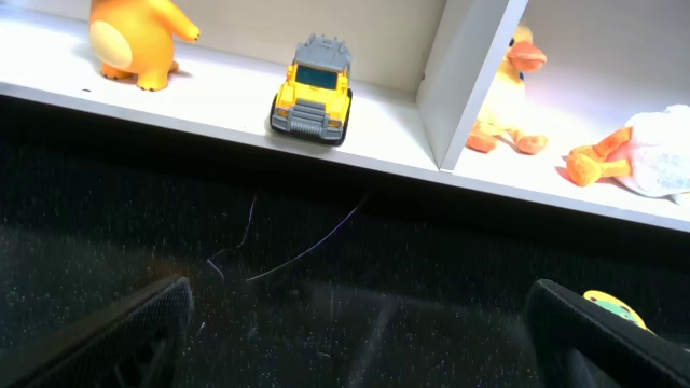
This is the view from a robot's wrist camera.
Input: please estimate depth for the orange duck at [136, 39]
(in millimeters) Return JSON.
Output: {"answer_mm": 284}
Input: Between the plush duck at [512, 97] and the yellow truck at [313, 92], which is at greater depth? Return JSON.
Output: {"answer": "plush duck"}
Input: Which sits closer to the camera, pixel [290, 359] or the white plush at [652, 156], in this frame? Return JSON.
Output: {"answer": "pixel [290, 359]"}
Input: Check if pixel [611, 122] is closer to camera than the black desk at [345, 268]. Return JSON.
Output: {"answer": false}
